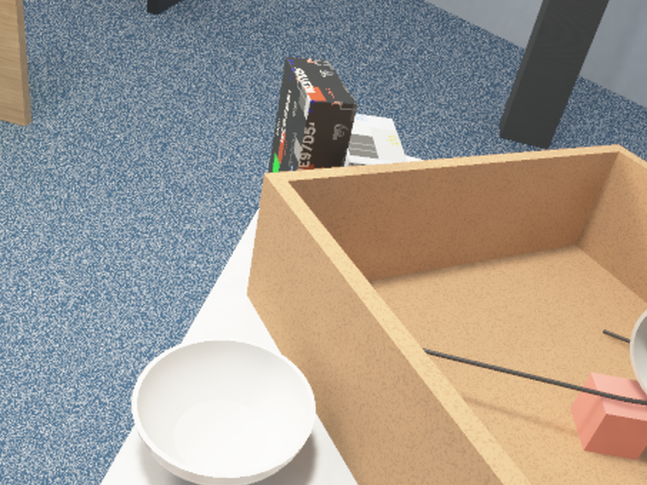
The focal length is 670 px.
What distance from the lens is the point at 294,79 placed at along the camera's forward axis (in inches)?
22.60

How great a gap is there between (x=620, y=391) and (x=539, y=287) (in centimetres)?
18.1

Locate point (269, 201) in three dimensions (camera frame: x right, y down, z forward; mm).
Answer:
(-41, -31, 510)

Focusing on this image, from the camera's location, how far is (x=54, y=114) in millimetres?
2115

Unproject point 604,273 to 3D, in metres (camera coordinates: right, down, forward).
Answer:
(0.297, 0.032, 0.708)

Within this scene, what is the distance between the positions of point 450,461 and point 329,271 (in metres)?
0.146

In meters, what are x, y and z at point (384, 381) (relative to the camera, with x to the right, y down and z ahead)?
(0.036, 0.082, 0.393)

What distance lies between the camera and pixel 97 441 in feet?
3.820

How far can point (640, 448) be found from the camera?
0.491 meters

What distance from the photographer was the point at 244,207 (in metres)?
1.869

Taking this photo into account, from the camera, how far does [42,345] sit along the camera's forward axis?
132.1 cm

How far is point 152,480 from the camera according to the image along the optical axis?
41.6cm

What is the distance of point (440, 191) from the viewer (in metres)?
0.594

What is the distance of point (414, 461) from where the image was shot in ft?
1.232
